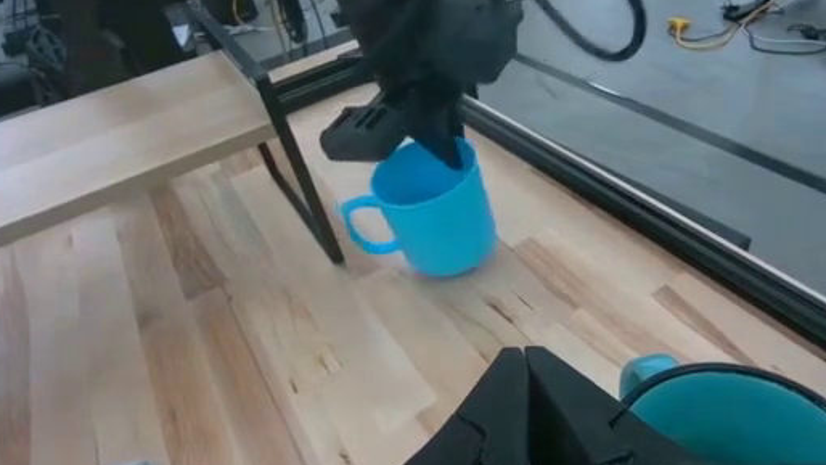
To slide the teal mug at (746, 419) away from the centre of the photo, which side of it should I push, right or left?
Answer:
left
After a vertical cut through the gripper's center, which piece, left or right, should I keep to hold on to the handle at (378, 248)?
Answer:
left
If this image loads line by line from the bottom up, which of the blue mug at (439, 248) or the teal mug at (746, 419) appears on screen first?
Answer:
the teal mug
When the blue mug at (439, 248) is pulled away from the teal mug at (746, 419), which side of the blue mug at (439, 248) goes first, left or right?
Answer:
left
Moving at the same steady speed straight from the camera, which could the gripper reach first, the handle or the teal mug at (746, 419)?
Answer:
the teal mug
Is `depth(the handle) - depth(the teal mug at (746, 419))` positive or negative?
Answer:
positive
